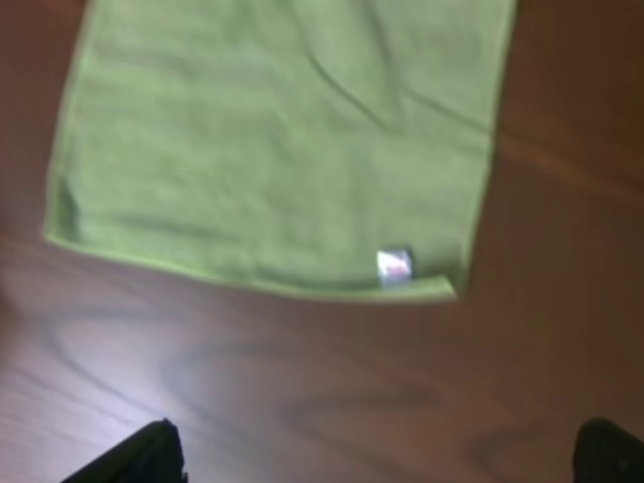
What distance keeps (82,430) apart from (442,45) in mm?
385

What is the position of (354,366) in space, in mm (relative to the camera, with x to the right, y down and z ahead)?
(25, 92, 414)

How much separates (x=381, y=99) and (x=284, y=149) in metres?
0.08

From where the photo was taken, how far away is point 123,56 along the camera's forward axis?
0.42 m

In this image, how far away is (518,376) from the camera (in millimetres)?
409

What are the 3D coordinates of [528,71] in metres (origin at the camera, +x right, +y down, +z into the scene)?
(0.153, -0.125, 0.405)

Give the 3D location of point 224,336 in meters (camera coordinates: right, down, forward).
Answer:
(-0.070, 0.070, 0.417)

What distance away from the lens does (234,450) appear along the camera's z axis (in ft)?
1.37

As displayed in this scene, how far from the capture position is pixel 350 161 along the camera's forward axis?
41.0cm

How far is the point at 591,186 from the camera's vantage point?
40.5 cm

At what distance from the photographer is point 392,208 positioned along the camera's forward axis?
409 mm

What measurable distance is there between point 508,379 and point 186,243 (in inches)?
10.17

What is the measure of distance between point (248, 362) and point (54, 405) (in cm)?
14.4

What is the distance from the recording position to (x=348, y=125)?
41.0 cm

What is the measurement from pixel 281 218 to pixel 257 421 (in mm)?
150

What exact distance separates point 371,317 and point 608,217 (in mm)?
193

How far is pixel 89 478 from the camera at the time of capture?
74 mm

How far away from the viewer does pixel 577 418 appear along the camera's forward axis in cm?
40.8
